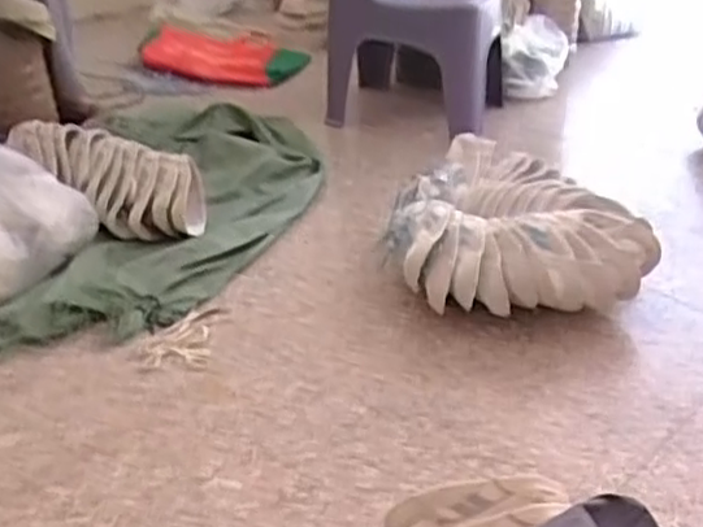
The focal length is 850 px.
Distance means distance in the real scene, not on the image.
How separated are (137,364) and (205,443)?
0.216m

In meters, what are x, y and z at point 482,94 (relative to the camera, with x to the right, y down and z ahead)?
(0.370, -0.469, 2.392)

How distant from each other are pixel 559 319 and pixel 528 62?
1236 mm

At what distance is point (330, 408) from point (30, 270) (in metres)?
0.577

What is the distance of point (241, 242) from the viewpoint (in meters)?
1.676

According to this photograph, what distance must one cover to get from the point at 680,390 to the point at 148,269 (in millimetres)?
931

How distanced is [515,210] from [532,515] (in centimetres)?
70.1

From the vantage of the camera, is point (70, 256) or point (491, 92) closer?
point (70, 256)

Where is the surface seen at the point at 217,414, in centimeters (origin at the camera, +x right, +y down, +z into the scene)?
(-18.7, 22.0, 126.8)

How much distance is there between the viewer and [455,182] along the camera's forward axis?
1.599m

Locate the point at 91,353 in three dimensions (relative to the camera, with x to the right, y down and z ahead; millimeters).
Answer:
(-390, 143, 1399)

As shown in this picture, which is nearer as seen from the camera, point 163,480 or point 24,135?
point 163,480

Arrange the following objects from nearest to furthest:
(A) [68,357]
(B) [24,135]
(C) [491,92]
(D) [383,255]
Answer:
1. (A) [68,357]
2. (D) [383,255]
3. (B) [24,135]
4. (C) [491,92]

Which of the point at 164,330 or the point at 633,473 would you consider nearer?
the point at 633,473

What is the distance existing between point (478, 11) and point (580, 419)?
1.224 metres

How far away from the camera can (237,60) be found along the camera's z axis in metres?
2.573

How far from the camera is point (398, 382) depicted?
52.15 inches

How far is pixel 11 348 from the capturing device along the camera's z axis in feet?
4.680

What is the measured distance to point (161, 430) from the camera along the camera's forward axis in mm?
1244

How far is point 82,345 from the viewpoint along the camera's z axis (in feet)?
4.643

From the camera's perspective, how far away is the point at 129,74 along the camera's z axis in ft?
8.364

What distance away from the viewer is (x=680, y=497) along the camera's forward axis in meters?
1.080

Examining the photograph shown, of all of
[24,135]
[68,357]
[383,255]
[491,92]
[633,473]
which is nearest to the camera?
[633,473]
